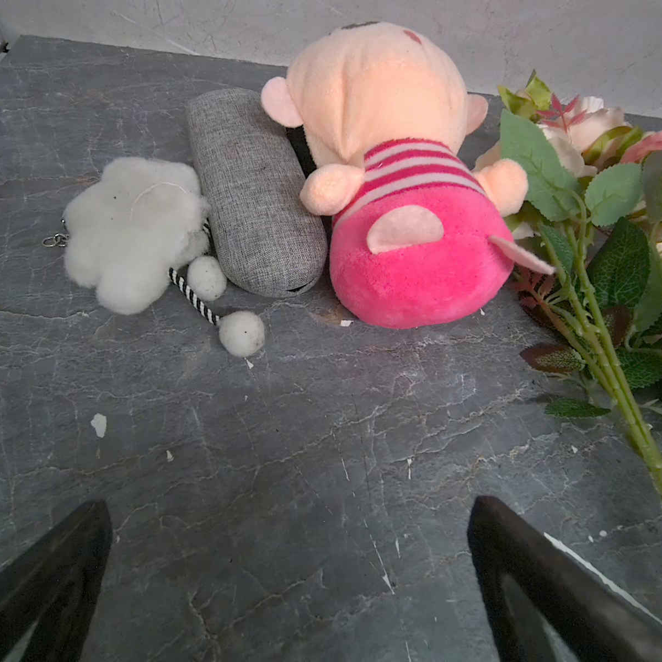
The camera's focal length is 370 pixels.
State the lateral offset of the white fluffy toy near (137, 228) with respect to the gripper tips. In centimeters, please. Left: 7.4 centimeters.
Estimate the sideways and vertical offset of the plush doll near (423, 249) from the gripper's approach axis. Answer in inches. Right: 2.3 inches and up: 1.6 inches.
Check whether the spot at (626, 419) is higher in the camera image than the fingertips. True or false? True.
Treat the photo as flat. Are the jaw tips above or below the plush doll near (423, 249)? Below.
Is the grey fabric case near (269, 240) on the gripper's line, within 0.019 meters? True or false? False.
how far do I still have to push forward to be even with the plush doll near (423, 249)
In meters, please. 0.091 meters.
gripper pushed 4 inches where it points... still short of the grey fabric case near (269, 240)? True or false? True.
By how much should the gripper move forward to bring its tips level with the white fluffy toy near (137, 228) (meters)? 0.118 meters.
